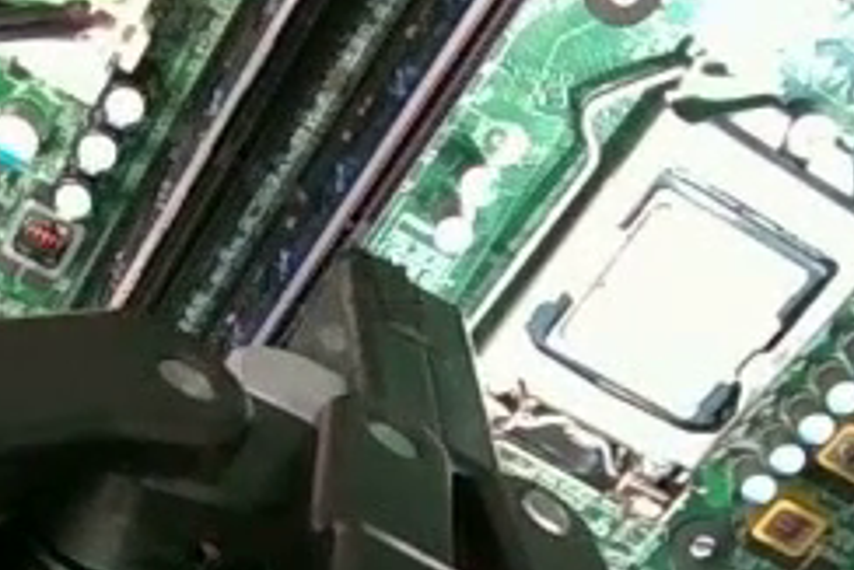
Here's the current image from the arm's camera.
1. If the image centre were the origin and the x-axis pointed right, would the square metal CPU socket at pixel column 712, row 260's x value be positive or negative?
Positive.
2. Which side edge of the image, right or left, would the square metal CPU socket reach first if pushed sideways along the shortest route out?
Right.
